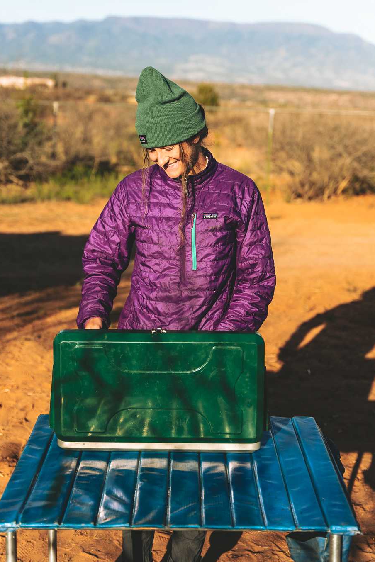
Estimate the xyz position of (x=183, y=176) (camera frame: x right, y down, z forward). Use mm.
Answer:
(-11, -332, 2130)

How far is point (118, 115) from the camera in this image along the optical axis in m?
20.8

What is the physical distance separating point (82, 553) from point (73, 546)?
7 cm

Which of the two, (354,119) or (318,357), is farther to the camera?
(354,119)

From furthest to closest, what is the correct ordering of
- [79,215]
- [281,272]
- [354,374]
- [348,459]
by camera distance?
1. [79,215]
2. [281,272]
3. [354,374]
4. [348,459]

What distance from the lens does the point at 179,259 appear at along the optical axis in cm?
221

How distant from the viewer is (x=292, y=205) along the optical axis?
41.7 ft

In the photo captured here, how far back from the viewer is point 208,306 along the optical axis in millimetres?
2273

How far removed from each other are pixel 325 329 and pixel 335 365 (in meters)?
0.83

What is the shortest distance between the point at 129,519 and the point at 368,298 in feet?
18.2

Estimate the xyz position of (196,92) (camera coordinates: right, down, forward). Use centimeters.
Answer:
(45, -988, 3509)

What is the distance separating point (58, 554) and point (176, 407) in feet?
4.59

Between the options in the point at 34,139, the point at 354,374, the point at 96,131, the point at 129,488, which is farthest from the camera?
the point at 96,131

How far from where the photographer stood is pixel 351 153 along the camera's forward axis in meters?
13.4

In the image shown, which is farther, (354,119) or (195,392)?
(354,119)

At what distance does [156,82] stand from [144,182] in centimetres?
35

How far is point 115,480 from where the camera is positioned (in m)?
1.79

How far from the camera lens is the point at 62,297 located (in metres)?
6.43

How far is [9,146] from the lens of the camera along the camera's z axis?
1306 cm

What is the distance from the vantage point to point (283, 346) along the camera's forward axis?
532 cm

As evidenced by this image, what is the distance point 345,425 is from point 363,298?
2965 millimetres

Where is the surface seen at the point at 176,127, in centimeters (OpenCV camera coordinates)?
(-3, -47, 204)

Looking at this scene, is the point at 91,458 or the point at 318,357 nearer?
the point at 91,458
